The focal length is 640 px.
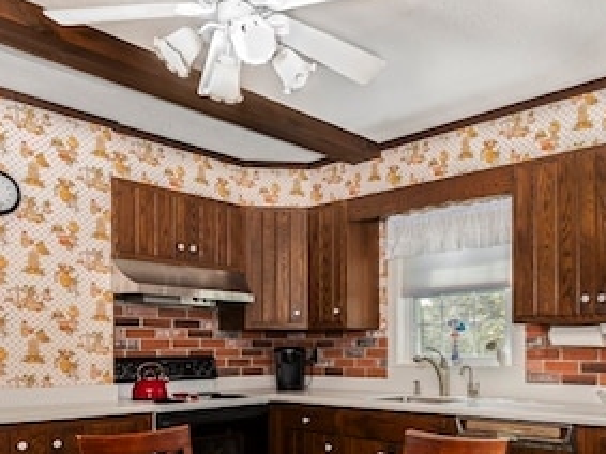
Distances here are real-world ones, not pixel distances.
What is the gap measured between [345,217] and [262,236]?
607 mm

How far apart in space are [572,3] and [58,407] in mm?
2996

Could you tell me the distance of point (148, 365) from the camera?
404 cm

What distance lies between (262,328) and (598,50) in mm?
2687

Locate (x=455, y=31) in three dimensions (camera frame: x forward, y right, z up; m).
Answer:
(2.73, 0.65, 0.81)

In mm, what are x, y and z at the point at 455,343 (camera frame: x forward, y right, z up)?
(3751, 934, -713)

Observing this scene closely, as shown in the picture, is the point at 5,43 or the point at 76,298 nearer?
the point at 5,43

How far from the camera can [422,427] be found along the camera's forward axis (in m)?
3.02

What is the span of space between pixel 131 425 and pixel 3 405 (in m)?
0.65

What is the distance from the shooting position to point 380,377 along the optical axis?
413 cm

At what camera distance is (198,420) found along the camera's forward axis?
3486 mm

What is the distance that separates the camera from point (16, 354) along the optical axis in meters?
3.44

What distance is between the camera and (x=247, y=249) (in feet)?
14.6

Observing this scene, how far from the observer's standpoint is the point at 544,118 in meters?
3.37

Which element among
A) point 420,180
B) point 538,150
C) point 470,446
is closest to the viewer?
point 470,446

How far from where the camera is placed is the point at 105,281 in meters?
3.82

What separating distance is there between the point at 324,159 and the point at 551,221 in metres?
1.97

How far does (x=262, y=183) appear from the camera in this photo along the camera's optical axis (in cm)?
476

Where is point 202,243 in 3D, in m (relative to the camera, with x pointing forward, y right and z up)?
(4.27, -0.62, -0.12)

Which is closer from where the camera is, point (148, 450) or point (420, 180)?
point (148, 450)

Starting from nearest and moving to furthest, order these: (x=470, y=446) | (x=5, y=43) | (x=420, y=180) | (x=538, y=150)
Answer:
(x=470, y=446)
(x=5, y=43)
(x=538, y=150)
(x=420, y=180)

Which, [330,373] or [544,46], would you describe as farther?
[330,373]

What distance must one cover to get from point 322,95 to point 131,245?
143 cm
